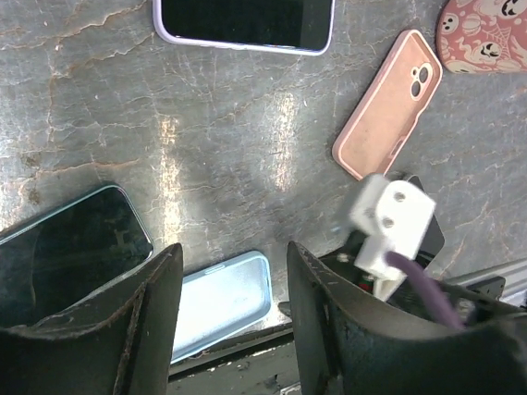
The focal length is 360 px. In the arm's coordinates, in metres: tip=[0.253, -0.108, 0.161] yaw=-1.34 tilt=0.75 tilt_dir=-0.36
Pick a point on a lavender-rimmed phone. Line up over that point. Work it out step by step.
Lavender-rimmed phone: at (245, 13)
Spot straight below the gripper: (145, 180)
Error right in the image ≈ 0.079 m
Error up in the image ≈ 0.122 m
Image right, in the arm's axes = (cos(yaw), sin(yaw)) = (cos(-1.34), sin(-1.34)) = (0.229, -0.973)
Image up, in the arm's axes = (-sin(yaw), cos(yaw)) = (0.973, 0.229)
Move = error right · image right + error up · image up = 0.079 · (0.229, -0.973) + 0.122 · (0.973, 0.229) = (0.137, -0.049) m
New position = tip + move = (0.253, -0.108) + (0.137, -0.049) = (0.390, -0.157) m
Length of the move = √(0.137² + (-0.049)²) = 0.145 m
Lined up already (within 0.02 m)? 0.145 ≥ 0.02, so no
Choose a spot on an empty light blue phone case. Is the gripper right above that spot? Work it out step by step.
Empty light blue phone case: at (219, 300)
Spot straight below the gripper: (145, 180)
Error right in the image ≈ 0.062 m
Error up in the image ≈ -0.124 m
Image right, in the arm's axes = (cos(yaw), sin(yaw)) = (cos(-1.34), sin(-1.34)) = (0.229, -0.973)
Image up, in the arm's axes = (-sin(yaw), cos(yaw)) = (0.973, 0.229)
Move = error right · image right + error up · image up = 0.062 · (0.229, -0.973) + (-0.124) · (0.973, 0.229) = (-0.106, -0.089) m
New position = tip + move = (0.253, -0.108) + (-0.106, -0.089) = (0.147, -0.197) m
Length of the move = √((-0.106)² + (-0.089)²) = 0.138 m
Lined up (within 0.02 m)? 0.138 ≥ 0.02, so no
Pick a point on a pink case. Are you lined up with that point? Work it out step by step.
Pink case: at (388, 103)
Spot straight below the gripper: (145, 180)
Error right in the image ≈ 0.255 m
Error up in the image ≈ 0.057 m
Image right, in the arm's axes = (cos(yaw), sin(yaw)) = (cos(-1.34), sin(-1.34)) = (0.229, -0.973)
Image up, in the arm's axes = (-sin(yaw), cos(yaw)) = (0.973, 0.229)
Move = error right · image right + error up · image up = 0.255 · (0.229, -0.973) + 0.057 · (0.973, 0.229) = (0.114, -0.235) m
New position = tip + move = (0.253, -0.108) + (0.114, -0.235) = (0.367, -0.343) m
Length of the move = √(0.114² + (-0.235)²) = 0.261 m
Lined up (within 0.02 m)? 0.261 ≥ 0.02, so no
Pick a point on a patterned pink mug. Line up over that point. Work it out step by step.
Patterned pink mug: at (487, 27)
Spot straight below the gripper: (145, 180)
Error right in the image ≈ 0.314 m
Error up in the image ≈ 0.125 m
Image right, in the arm's axes = (cos(yaw), sin(yaw)) = (cos(-1.34), sin(-1.34)) = (0.229, -0.973)
Image up, in the arm's axes = (-sin(yaw), cos(yaw)) = (0.973, 0.229)
Move = error right · image right + error up · image up = 0.314 · (0.229, -0.973) + 0.125 · (0.973, 0.229) = (0.194, -0.277) m
New position = tip + move = (0.253, -0.108) + (0.194, -0.277) = (0.447, -0.385) m
Length of the move = √(0.194² + (-0.277)²) = 0.338 m
Lined up already (within 0.02 m)? 0.338 ≥ 0.02, so no
